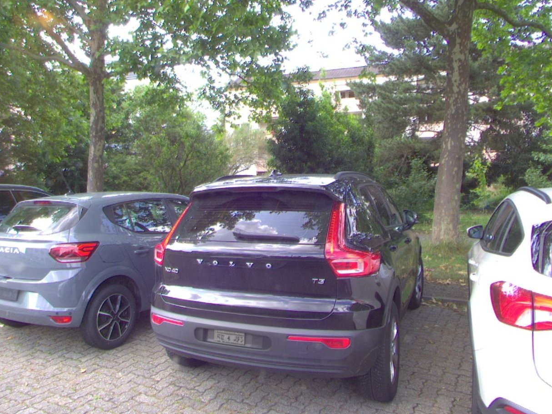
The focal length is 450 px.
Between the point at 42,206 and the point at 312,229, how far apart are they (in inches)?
123

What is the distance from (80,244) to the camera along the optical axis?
391cm

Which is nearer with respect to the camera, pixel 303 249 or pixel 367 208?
pixel 303 249

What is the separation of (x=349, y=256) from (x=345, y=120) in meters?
16.4

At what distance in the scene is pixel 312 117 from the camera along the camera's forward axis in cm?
1532

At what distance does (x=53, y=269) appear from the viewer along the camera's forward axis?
3.90 meters

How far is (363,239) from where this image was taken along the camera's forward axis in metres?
3.01

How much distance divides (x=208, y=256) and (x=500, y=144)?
2832cm

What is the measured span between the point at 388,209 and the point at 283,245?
5.70 ft

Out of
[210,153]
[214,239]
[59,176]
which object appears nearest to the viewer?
[214,239]

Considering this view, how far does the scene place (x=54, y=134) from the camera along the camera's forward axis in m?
21.9

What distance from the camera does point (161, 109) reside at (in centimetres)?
883

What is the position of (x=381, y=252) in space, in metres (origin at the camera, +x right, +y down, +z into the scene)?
(0.71, 0.30, 3.12)

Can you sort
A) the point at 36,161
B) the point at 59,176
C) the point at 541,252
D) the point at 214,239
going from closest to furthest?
the point at 541,252 < the point at 214,239 < the point at 36,161 < the point at 59,176

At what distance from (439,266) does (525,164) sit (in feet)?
61.4

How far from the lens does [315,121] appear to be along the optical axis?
16.4 m

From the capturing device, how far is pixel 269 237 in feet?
9.37

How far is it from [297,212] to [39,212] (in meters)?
3.39

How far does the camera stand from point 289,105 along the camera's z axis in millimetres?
15962

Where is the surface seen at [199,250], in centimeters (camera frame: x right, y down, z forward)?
(-51, 28, 298)

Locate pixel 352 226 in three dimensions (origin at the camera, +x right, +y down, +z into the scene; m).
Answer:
(0.49, 0.12, 2.93)

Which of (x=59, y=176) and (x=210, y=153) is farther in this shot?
(x=59, y=176)
